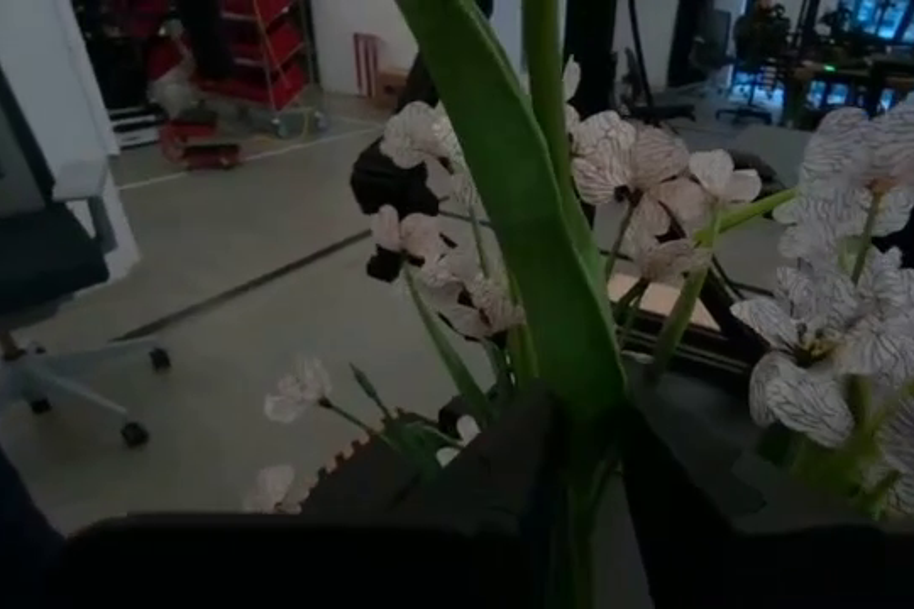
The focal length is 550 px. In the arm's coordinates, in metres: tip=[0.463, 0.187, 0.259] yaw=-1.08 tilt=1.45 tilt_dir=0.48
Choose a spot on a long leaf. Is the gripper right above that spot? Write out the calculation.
Long leaf: pixel (490, 110)
Spot straight below the gripper: (591, 400)
Offset right in the picture ≈ -0.020 m
Offset up in the picture ≈ -0.003 m
Picture right, in the arm's axes = (cos(yaw), sin(yaw)) = (cos(-1.08), sin(-1.08)) = (0.471, -0.882)
Picture up, in the arm's axes = (-sin(yaw), cos(yaw)) = (0.882, 0.471)
Move = offset right × picture right + offset up × picture up = -0.020 × (0.471, -0.882) + (-0.003) × (0.882, 0.471) = (-0.012, 0.016) m
New position = tip + move = (0.463, 0.187) + (-0.012, 0.016) = (0.451, 0.203) m
Distance to move = √((-0.012)² + 0.016²) = 0.02000 m
Lined up (within 0.02 m)? 0.02000 ≥ 0.02, so no
